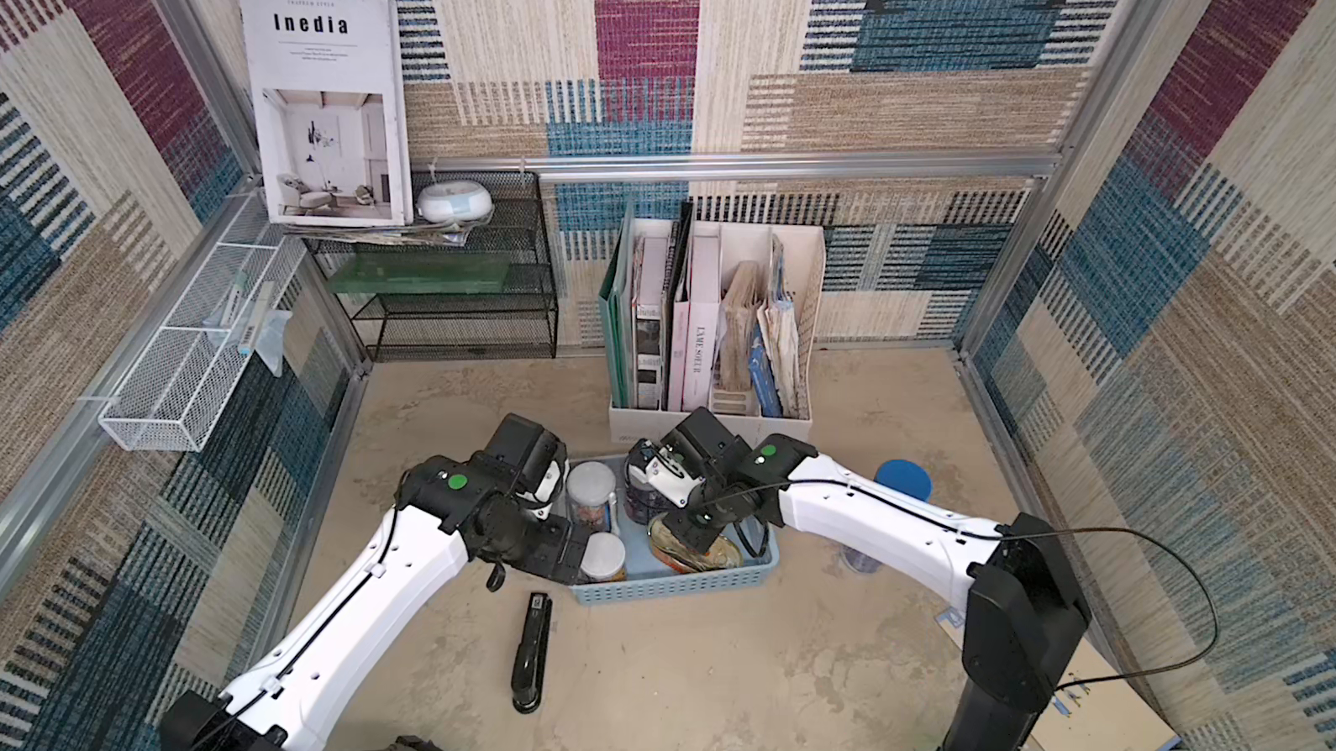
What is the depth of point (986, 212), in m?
1.056
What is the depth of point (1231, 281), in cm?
70.9
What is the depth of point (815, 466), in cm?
60.0
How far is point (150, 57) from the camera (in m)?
0.755
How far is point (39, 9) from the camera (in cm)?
61.2
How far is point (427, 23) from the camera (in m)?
0.810
